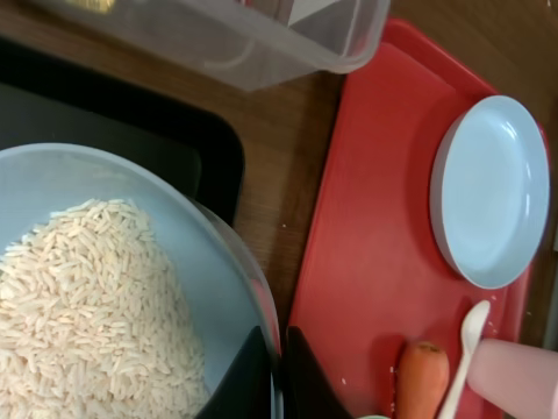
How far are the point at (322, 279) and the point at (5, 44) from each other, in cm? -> roughly 22.8 cm
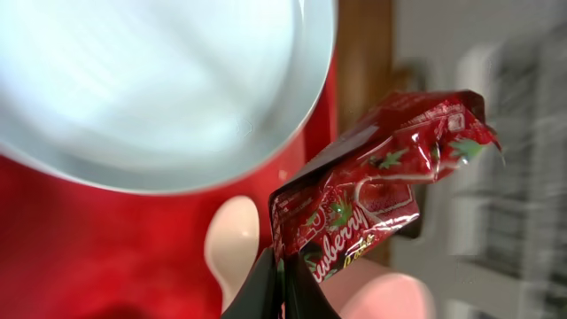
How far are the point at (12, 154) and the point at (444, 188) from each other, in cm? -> roughly 25.8 cm
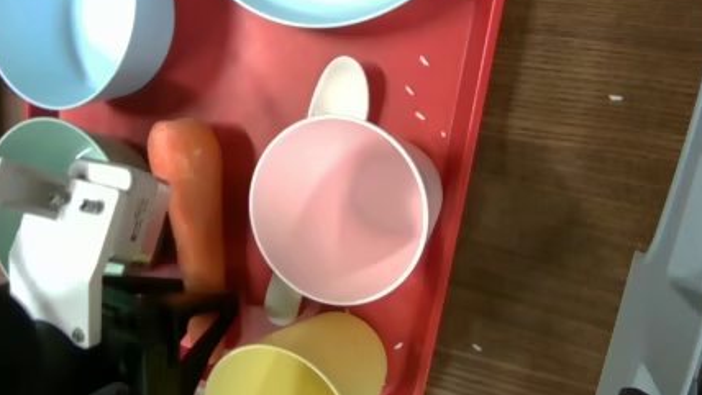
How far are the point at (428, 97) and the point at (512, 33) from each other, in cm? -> roughly 5.1 cm
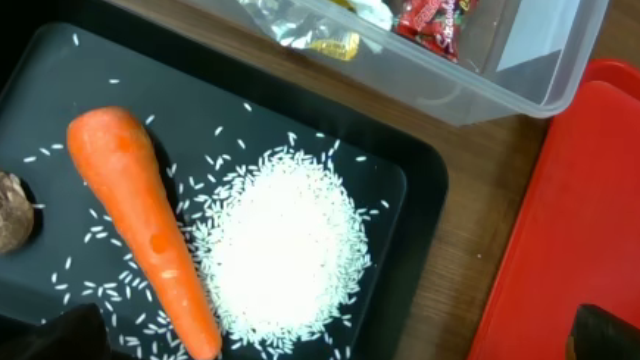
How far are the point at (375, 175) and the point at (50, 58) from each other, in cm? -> roughly 20.9 cm
